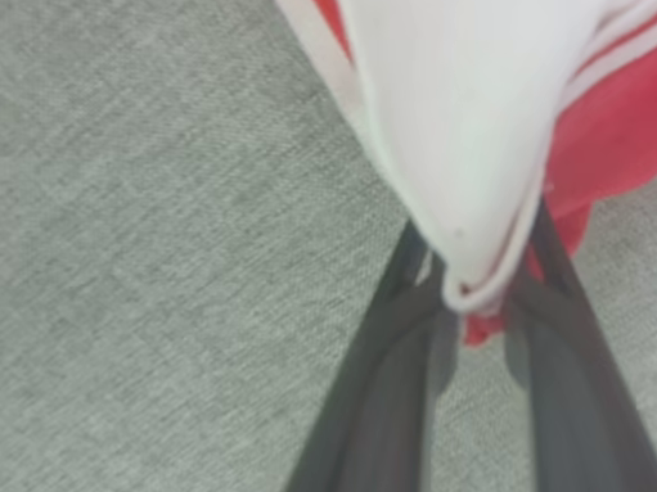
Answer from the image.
Determine whether the point at (34, 30) is positioned at a distance of less than 28 cm from the camera. (yes/no) yes
Distance from the point at (25, 225) to the point at (106, 433)? 5.0 cm
The point at (72, 10) — depth? 12.8 cm
Which is further off, the point at (106, 433) or the point at (18, 136)? the point at (106, 433)
So how far is the point at (34, 30) from the point at (72, 10)? 0.8 cm
Could you estimate how far the point at (382, 391) is from the camera? 7.0 cm
How far does the point at (25, 225) lie from the point of view of this shot? 14.7 cm
